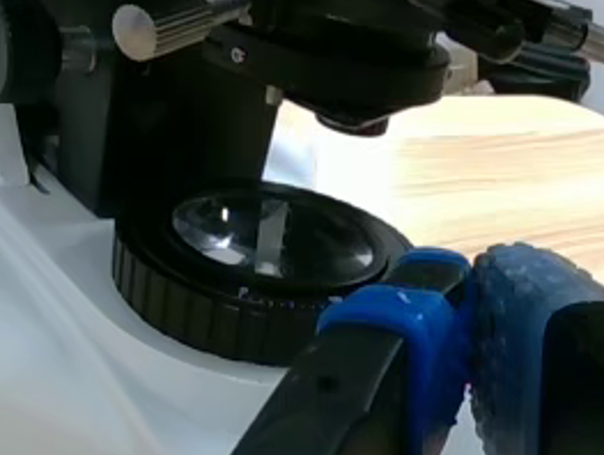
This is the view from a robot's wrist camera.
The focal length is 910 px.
Is the dark diaphragm at (341, 51) farther from the camera than the spot at (499, 378), or is it the other way around?
The dark diaphragm at (341, 51).
What's the range from the camera to the lamp lens at (253, 242)? Don't use digits.
Eighteen centimetres.
What's the distance to the spot at (260, 205) from the camera position? Don't use digits.
Twenty centimetres.
What distance is the spot at (274, 283) from the camera at? Don't use digits.
Seventeen centimetres.
How far is the spot at (67, 237) from where the picture was taken? Don't use digits.
Twenty centimetres.
